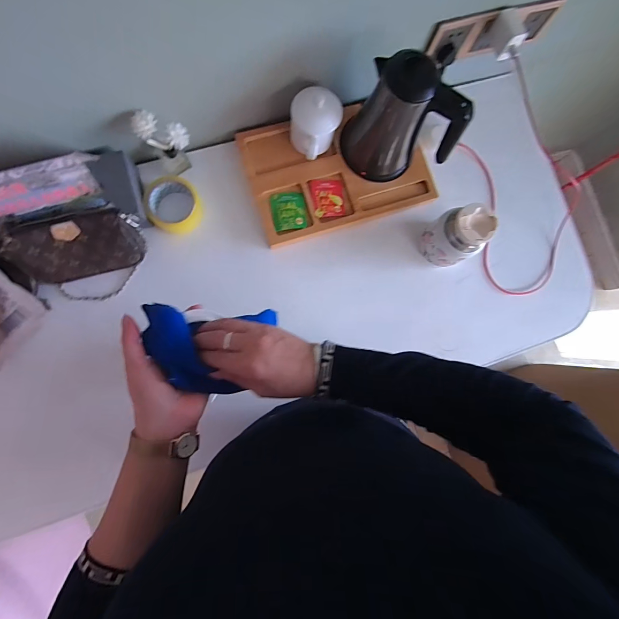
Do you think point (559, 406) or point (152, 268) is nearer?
point (559, 406)

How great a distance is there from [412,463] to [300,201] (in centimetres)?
49.1

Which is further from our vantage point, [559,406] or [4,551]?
[4,551]

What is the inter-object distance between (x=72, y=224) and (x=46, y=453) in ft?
1.38

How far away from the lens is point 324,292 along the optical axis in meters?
0.65

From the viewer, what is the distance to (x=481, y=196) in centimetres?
76.0

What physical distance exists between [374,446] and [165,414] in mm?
242

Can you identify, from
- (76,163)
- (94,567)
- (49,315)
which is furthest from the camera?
(49,315)

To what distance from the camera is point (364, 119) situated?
607 millimetres

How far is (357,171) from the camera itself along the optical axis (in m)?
0.67

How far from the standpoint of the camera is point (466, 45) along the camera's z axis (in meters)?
0.65

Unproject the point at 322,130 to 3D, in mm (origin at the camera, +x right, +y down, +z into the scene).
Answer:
(23, -316, 591)

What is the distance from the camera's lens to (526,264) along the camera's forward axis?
2.443ft

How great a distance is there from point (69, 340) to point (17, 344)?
0.232 ft

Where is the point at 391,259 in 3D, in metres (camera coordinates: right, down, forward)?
(0.162, -0.099, 0.660)

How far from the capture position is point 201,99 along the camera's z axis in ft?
2.36

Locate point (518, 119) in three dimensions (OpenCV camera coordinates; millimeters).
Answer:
(430, -391, 688)

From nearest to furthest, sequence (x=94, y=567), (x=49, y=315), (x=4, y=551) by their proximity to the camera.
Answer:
(x=94, y=567), (x=49, y=315), (x=4, y=551)

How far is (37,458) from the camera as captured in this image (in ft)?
1.98

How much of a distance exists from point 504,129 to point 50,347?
1.00m

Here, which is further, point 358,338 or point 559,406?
point 358,338

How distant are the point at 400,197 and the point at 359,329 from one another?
0.933ft

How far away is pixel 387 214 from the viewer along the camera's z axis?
26.25 inches
